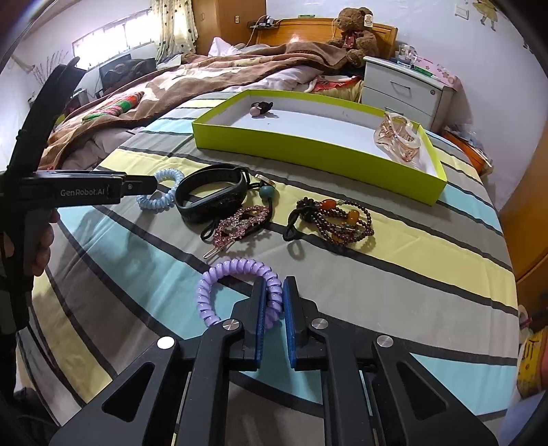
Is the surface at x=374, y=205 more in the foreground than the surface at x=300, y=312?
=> No.
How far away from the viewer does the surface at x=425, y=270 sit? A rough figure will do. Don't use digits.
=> One hundred twenty-eight millimetres.
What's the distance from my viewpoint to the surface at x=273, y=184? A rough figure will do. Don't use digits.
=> One hundred seventy-nine millimetres.
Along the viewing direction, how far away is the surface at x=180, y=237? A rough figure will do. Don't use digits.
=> One hundred fifty-three millimetres.
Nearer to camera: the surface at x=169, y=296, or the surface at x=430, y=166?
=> The surface at x=169, y=296.
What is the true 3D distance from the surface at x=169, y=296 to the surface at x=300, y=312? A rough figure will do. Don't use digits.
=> Eighty-nine millimetres.
